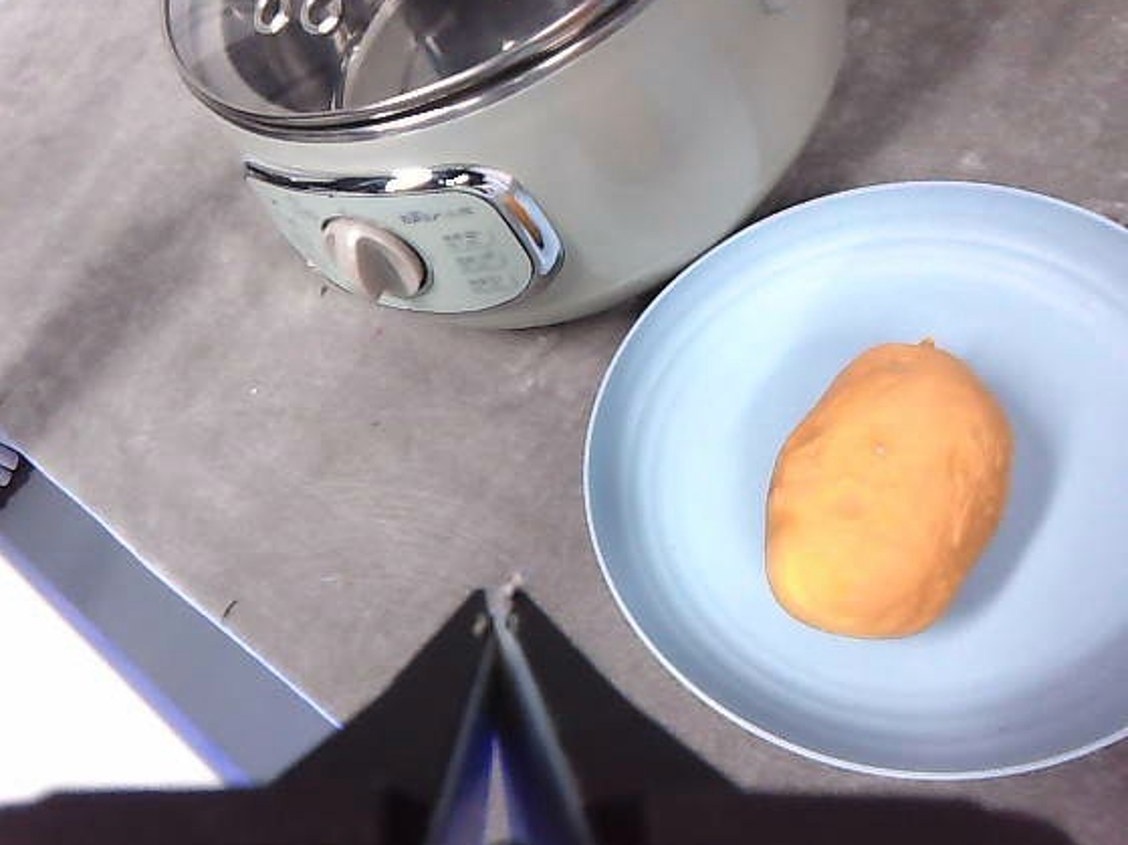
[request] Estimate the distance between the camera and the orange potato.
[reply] It's roughly 0.248 m from the lens.
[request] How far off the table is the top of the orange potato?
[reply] Its top is 0.058 m up.
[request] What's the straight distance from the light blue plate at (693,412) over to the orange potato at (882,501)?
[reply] About 0.099 m apart.
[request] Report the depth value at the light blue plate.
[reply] Around 0.338 m.
